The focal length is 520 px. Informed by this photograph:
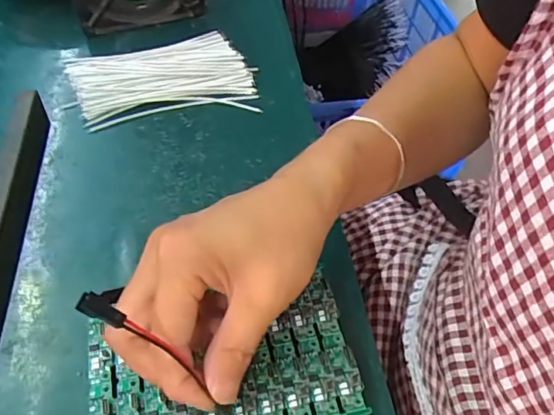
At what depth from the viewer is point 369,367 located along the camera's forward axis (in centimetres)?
30.6

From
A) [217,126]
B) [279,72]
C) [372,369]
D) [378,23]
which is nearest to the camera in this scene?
[372,369]

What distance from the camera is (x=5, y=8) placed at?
0.524 meters

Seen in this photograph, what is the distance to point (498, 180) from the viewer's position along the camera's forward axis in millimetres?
254

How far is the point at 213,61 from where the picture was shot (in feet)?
1.505

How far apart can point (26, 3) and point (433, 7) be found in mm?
860

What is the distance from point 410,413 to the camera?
1.236ft

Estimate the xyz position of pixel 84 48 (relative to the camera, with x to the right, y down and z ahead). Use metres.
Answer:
(-0.186, -0.153, 0.502)

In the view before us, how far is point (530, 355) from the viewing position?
237 mm

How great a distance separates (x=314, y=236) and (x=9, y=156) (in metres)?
0.253

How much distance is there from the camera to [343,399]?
0.886 ft

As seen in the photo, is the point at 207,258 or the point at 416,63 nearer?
the point at 207,258

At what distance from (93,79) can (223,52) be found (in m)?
0.116

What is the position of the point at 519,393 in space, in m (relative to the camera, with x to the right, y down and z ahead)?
(0.118, 0.090, 0.252)

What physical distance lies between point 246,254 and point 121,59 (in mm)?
297

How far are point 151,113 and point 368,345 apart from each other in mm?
256

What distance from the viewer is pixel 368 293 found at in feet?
1.455

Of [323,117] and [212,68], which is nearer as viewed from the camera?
[212,68]

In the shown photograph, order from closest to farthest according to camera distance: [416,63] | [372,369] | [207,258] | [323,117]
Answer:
1. [207,258]
2. [372,369]
3. [416,63]
4. [323,117]

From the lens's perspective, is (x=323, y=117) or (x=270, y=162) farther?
(x=323, y=117)

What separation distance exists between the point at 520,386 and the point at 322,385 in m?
0.097

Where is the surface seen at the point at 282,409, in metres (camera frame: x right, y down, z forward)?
(0.003, 0.103, 0.266)

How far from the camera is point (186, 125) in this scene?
42.8 centimetres
